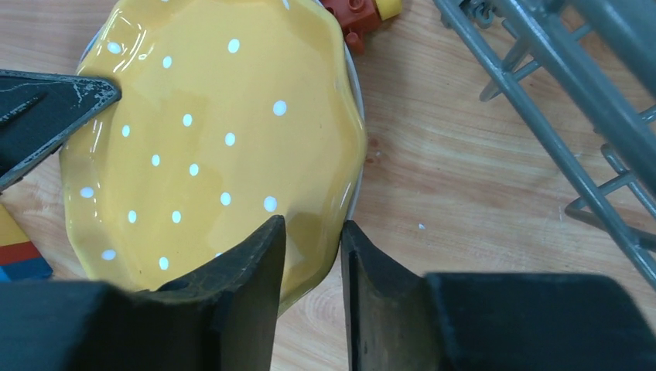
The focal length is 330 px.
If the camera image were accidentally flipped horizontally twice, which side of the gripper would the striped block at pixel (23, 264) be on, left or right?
left
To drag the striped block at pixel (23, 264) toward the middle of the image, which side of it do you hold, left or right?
right
